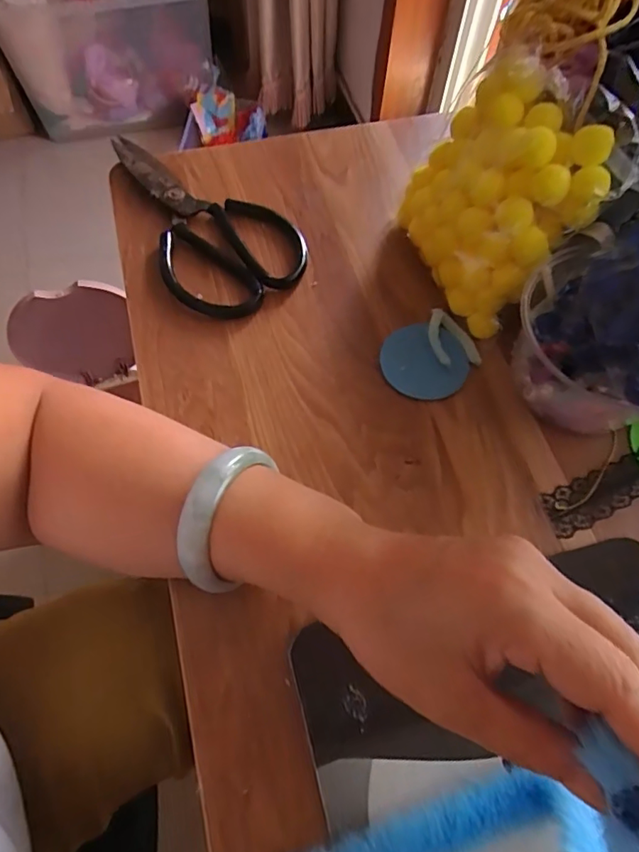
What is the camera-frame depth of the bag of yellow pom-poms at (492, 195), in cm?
32.5
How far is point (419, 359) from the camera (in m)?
0.339
